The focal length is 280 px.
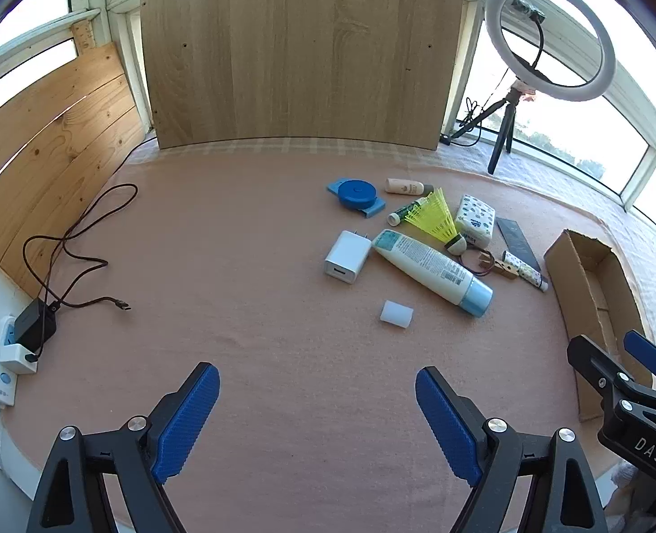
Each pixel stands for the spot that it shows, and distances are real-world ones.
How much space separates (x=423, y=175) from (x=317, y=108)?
215 millimetres

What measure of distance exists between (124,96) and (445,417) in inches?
27.42

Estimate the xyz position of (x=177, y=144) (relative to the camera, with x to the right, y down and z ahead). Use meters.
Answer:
(-0.293, -0.249, 0.452)

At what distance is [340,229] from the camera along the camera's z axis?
0.329m

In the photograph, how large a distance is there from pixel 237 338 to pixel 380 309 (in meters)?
0.140

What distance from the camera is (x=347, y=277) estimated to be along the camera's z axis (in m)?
0.278

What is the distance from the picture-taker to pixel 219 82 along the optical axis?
0.378 metres

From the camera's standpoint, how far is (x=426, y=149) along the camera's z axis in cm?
47.9

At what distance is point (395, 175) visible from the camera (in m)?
0.407

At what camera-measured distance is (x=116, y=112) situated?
37.4 centimetres

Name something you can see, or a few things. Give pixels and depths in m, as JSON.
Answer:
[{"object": "white charger", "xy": [347, 257], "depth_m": 0.276}, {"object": "blue cap", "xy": [476, 298], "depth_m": 0.251}, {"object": "small white cylinder", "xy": [397, 314], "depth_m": 0.253}]

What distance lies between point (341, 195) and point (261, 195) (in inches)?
4.27

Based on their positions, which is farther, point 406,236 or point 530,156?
point 530,156

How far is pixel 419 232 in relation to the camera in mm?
336

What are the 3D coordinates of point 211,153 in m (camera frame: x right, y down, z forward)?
(-0.203, -0.205, 0.433)

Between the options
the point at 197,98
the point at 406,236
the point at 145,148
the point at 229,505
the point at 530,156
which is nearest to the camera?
the point at 229,505

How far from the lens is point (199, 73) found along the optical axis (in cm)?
35.8

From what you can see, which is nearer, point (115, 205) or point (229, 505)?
point (229, 505)
